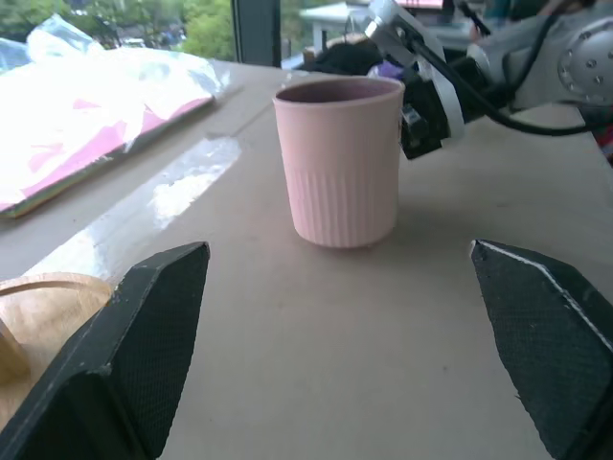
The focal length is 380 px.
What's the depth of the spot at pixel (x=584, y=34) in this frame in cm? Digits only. 24.2
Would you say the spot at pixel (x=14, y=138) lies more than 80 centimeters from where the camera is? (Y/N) N.
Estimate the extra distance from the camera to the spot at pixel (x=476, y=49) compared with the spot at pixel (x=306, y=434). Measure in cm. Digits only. 10.3
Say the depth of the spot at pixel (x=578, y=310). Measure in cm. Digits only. 6.3
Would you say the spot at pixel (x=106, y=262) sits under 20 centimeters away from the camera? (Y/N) N.
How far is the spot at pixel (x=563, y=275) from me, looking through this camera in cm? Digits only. 6.9
